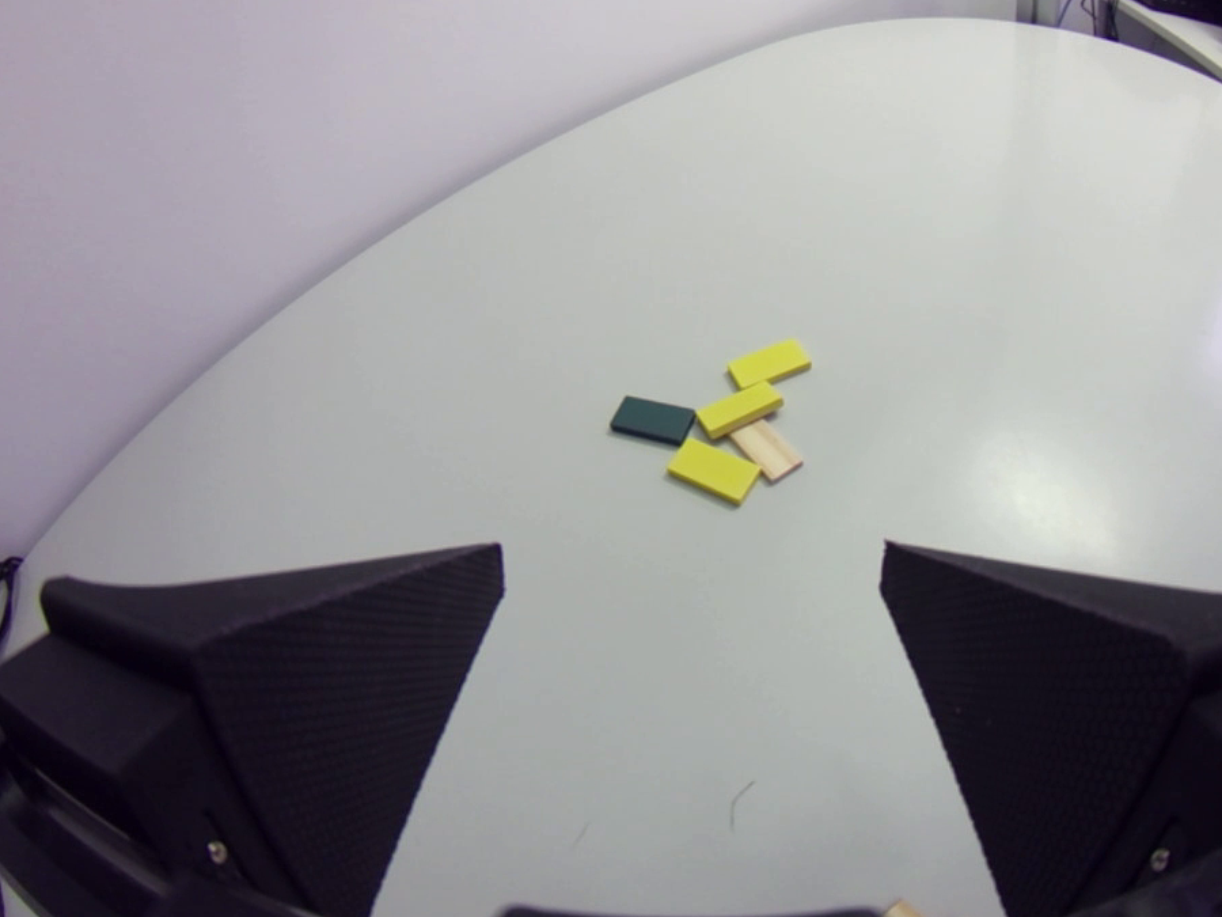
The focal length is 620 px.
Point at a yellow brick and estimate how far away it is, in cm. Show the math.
Location: (705, 466)
Edge pixels: (677, 453), (751, 487)
Size in the image = √((751 - 677)² + (487 - 453)²) = 81 px
True size ≈ 4.1 cm
Depth = focal length · true size / size in the image = 620 · 4.1 / 81 = 31.4 cm
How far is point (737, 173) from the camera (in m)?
0.486
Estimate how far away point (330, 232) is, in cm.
51.1
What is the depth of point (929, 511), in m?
0.266
